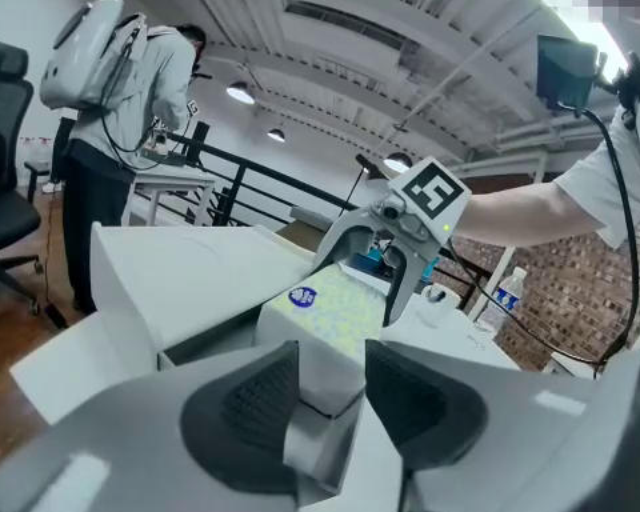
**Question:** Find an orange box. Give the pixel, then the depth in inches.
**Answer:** There isn't an orange box in this view.

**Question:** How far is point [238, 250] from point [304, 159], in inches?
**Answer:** 207.5 inches

